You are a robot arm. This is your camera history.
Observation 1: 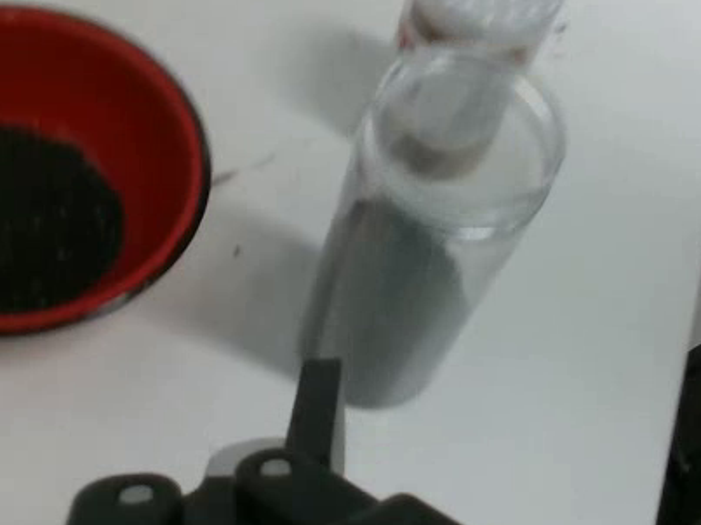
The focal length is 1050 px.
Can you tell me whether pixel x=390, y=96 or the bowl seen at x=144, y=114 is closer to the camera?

pixel x=390, y=96

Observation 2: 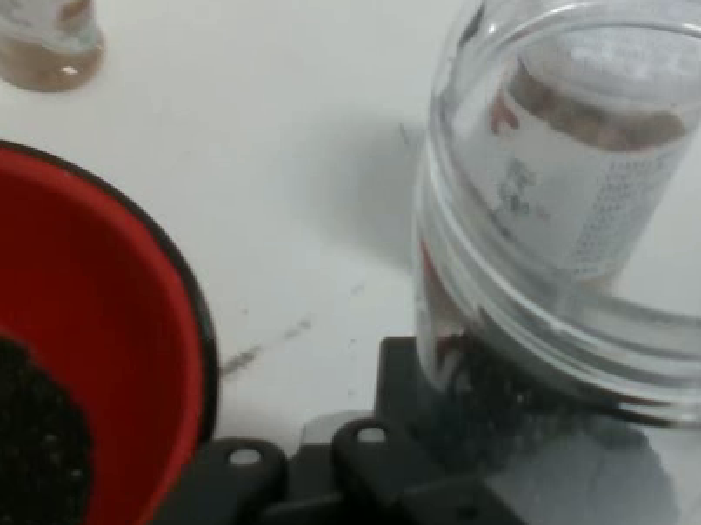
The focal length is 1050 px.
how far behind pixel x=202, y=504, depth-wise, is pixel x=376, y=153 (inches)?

10.2 in

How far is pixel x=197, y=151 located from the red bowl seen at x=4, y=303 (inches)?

3.7 in

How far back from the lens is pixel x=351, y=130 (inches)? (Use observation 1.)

20.9 in

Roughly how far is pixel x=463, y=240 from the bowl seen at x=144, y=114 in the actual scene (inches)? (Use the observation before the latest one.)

7.6 in

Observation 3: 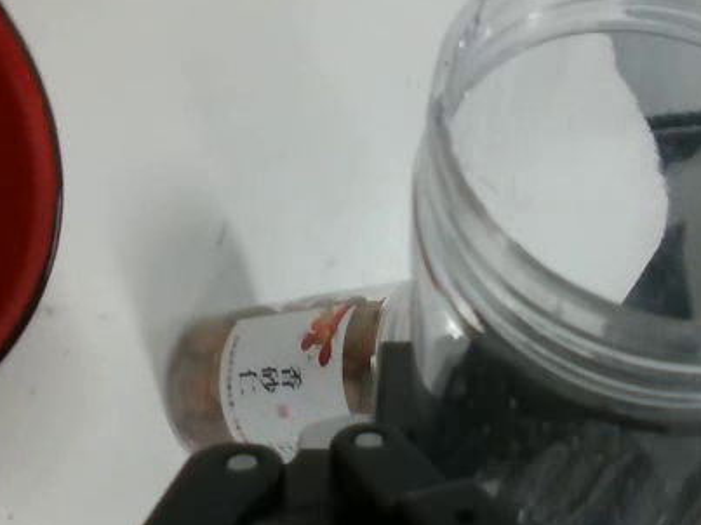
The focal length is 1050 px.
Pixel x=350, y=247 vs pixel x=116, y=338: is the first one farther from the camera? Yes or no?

yes

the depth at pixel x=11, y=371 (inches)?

14.2 in

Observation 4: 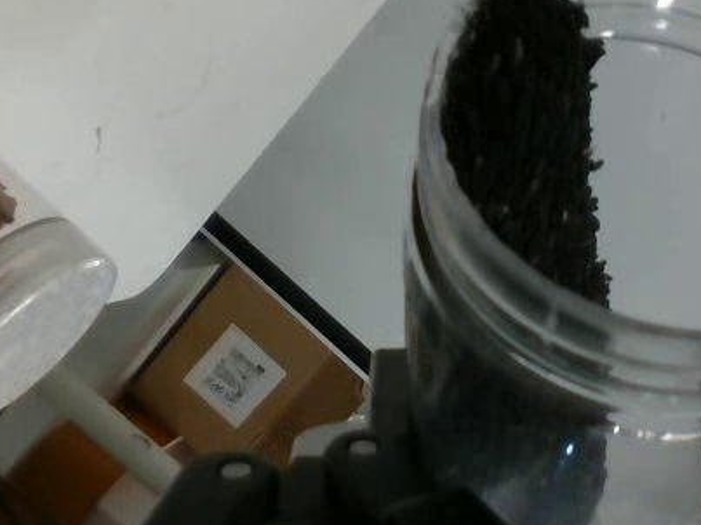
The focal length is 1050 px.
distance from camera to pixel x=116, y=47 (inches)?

19.3 in

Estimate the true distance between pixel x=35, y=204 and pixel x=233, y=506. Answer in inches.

7.4 in

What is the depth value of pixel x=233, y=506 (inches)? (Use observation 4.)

5.1 in

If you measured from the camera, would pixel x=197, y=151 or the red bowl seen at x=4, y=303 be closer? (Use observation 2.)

the red bowl seen at x=4, y=303

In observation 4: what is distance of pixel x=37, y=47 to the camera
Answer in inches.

17.1 in

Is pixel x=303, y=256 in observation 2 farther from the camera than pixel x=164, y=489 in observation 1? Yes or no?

yes

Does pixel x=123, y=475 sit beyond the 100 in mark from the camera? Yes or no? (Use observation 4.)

no

